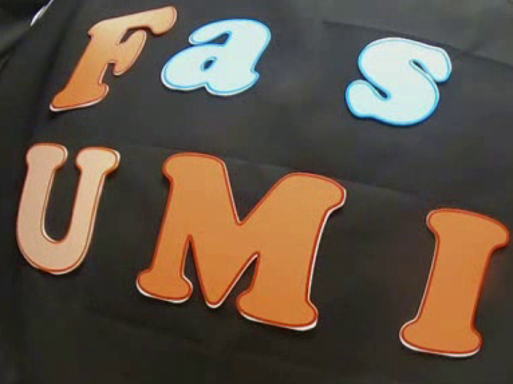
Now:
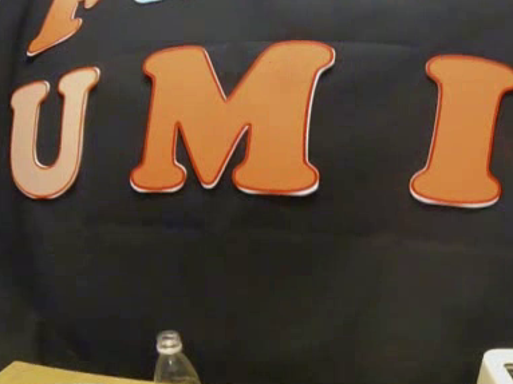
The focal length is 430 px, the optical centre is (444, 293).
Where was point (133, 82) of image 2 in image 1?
[151, 179]
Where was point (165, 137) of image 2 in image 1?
[176, 247]
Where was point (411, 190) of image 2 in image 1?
[401, 338]
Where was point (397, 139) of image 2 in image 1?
[392, 286]
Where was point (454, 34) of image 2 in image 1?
[456, 183]
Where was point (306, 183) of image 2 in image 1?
[305, 320]
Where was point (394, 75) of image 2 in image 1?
[397, 223]
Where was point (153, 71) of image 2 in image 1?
[172, 174]
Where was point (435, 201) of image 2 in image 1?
[422, 349]
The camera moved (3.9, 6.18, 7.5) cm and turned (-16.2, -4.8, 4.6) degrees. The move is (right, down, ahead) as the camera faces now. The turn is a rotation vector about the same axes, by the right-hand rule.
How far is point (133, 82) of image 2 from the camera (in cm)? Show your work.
In image 1: (151, 179)
Lens distortion: too large to triangulate
Depth by eye: about 52.2 cm
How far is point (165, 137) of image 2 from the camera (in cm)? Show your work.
In image 1: (176, 247)
Lens distortion: too large to triangulate
Depth by eye: about 57.9 cm
